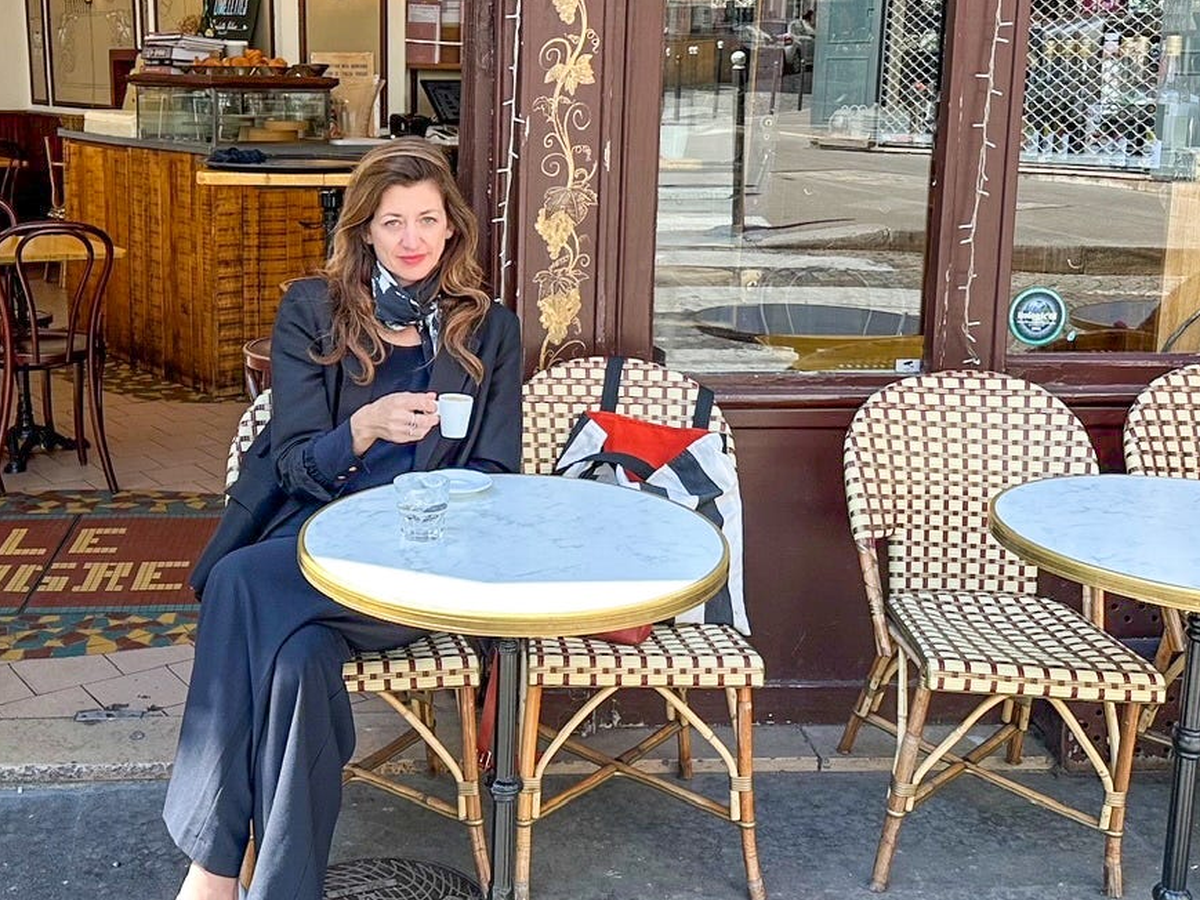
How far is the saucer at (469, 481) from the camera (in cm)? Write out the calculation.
Edge pixels: (444, 483), (493, 481)
Actual size: about 8.1 cm
Apparent size = sqrt((493 - 444)^2 + (483 - 481)^2) = 49 px
Focal length: about 1540 px
Distance from the camera = focal length * actual size / apparent size = 1540 * 8.1 / 49 = 254.6 cm
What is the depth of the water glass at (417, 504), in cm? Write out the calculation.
Edge pixels: (420, 473), (420, 543)
Actual size: about 10.4 cm
Apparent size = 543 - 473 = 70 px
Distance from the camera = focal length * actual size / apparent size = 1540 * 10.4 / 70 = 228.8 cm
